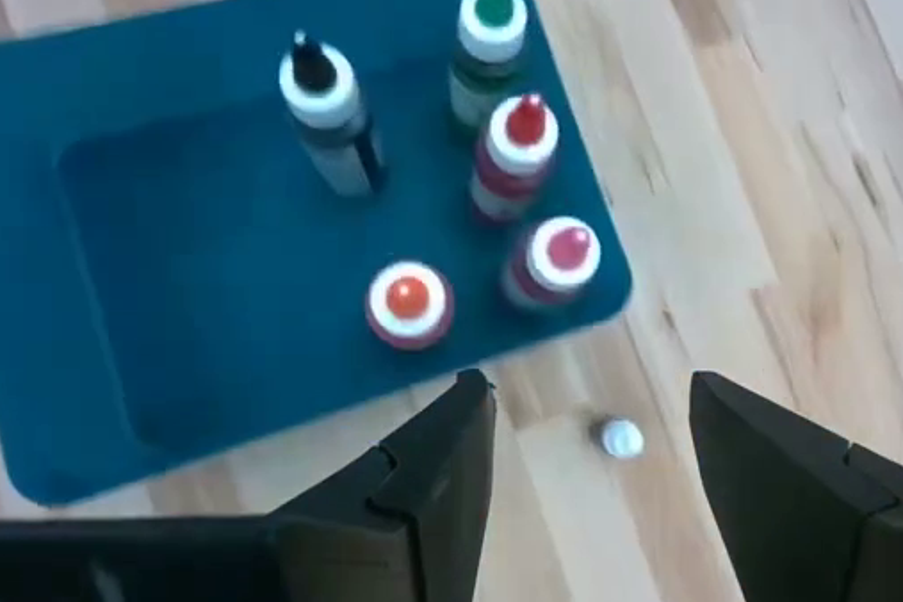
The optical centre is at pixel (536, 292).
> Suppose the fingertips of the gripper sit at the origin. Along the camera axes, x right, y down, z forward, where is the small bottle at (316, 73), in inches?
(-3.6, -3.9, 3.9)
